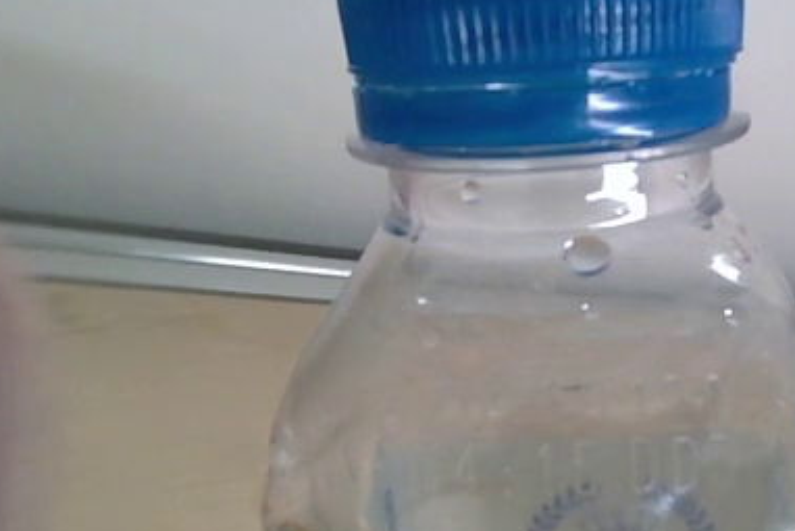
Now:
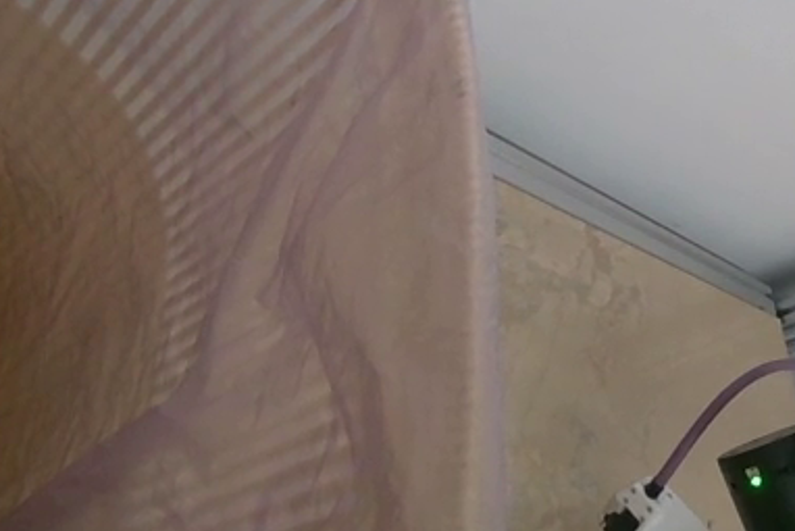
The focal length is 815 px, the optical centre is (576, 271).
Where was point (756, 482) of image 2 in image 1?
moved
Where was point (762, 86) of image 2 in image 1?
[762, 140]
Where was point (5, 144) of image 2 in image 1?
out of view
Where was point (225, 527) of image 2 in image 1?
out of view
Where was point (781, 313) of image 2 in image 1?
out of view
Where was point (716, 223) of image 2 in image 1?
out of view
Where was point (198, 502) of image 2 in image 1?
out of view
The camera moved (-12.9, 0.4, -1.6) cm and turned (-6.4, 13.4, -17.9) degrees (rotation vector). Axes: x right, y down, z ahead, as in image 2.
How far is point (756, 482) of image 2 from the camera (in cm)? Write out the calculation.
Match in image 1: it moved, so can't triangulate
Depth ~ 41.4 cm
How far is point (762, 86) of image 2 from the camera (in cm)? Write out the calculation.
Match in image 1: (762, 140)
Lens distortion: small
With the camera's turn undone = (762, 140) rotated by (6.4, -13.4, 17.9) degrees = (618, 85)
Parallax in x = 618 - 762 = -144 px
Pixels from centre = 618 - 576 = 42 px
Depth = (focal length * move right - pixels from centre * move ahead) / parallax = (815 * (-12.9) - 42 * (-1.6)) / (-144) = (-10513.5 - (-67.2)) / (-144) = -10446.3 / (-144) = 72.5 cm
